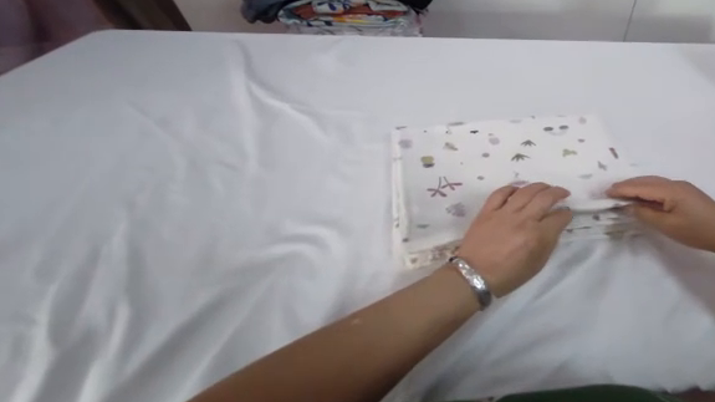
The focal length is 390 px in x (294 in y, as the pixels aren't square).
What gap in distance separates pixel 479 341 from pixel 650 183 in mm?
250

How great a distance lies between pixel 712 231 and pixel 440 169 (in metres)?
0.314

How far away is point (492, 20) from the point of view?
1.177 meters

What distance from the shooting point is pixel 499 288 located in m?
0.351

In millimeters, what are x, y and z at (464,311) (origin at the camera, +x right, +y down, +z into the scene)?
(84, 116, 344)

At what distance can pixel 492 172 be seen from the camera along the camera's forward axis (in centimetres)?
47.7

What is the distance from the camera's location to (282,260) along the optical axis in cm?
50.9

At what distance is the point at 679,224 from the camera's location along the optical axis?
30.2cm

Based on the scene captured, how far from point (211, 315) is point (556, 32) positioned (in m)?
1.401

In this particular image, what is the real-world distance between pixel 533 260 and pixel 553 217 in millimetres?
51

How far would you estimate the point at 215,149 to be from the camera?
64.9cm

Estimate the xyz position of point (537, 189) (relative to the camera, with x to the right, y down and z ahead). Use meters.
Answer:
(0.158, -0.003, 0.354)

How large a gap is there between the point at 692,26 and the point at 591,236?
63.52 inches

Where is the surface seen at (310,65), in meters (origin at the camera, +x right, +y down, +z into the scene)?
(-0.098, -0.326, 0.772)

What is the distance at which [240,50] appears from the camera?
839 millimetres

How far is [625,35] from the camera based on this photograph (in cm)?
114.5

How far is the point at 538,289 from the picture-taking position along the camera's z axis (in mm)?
401
